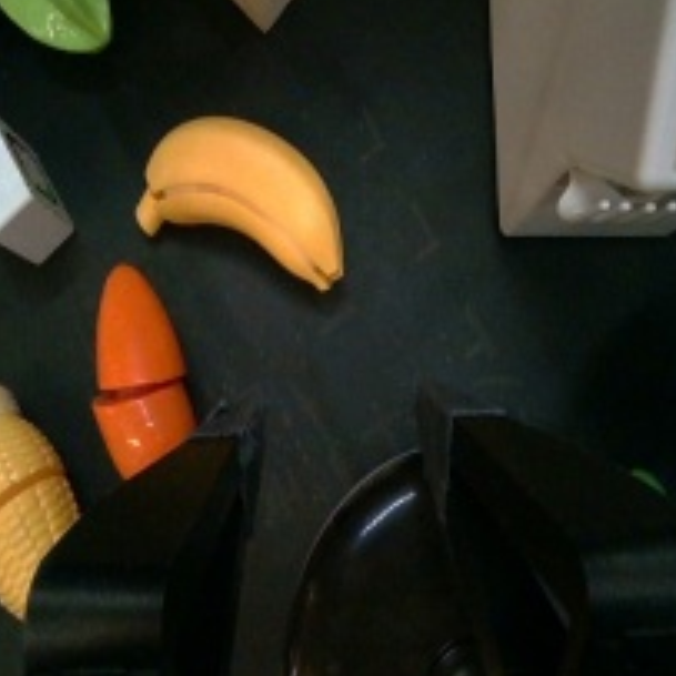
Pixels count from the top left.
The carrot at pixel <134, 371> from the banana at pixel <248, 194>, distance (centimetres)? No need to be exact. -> 7
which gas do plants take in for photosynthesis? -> carbon dioxide
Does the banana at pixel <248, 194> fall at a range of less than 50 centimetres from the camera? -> yes
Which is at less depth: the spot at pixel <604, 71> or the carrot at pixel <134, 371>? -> spot at pixel <604, 71>
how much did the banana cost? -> Can't tell its price from a photo.
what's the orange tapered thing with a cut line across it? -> It's a toy carrot.
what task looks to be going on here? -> gripper handling toy kitchen items
